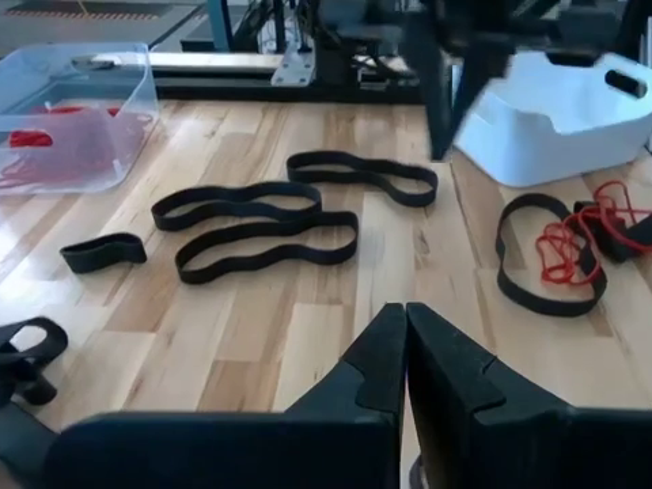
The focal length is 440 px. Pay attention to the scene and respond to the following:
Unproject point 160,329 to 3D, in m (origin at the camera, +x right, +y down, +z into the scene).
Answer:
(-0.110, 0.057, 0.308)

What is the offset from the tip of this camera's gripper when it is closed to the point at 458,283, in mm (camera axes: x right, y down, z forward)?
(79, 9, 215)

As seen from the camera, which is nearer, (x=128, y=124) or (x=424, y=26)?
(x=424, y=26)

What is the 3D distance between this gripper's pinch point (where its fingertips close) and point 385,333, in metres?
0.026

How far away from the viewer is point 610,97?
467 millimetres

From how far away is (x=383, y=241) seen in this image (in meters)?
0.365

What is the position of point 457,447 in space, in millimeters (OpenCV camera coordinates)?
(20, 30, 64)

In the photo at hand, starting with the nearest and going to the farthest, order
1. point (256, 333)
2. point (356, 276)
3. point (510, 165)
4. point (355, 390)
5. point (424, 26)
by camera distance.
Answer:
point (355, 390) < point (424, 26) < point (256, 333) < point (356, 276) < point (510, 165)

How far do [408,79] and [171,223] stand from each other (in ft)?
1.197

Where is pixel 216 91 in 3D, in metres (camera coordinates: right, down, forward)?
(-0.141, -0.200, 0.591)

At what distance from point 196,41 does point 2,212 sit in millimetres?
1737

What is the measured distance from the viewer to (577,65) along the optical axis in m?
0.282

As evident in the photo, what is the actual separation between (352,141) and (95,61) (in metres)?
0.337

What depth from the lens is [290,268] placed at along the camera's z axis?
347 millimetres

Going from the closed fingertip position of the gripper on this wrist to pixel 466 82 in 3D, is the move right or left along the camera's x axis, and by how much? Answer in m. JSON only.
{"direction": "right", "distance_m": 0.067}

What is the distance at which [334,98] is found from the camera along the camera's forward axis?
0.574 m

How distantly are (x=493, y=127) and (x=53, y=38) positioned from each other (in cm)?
423.6

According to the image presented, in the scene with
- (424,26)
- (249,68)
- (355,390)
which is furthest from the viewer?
(249,68)

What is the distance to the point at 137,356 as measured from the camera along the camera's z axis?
0.955ft

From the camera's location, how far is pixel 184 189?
0.437 meters

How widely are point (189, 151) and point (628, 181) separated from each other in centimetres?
45.9

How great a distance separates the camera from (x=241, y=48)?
5.780ft

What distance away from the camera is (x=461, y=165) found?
45.0cm

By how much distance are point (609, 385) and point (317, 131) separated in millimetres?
390

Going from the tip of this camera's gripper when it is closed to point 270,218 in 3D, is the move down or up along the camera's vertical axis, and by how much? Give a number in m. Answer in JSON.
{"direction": "up", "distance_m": 0.043}

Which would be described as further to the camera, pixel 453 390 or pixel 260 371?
pixel 260 371

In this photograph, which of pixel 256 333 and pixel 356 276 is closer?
pixel 256 333
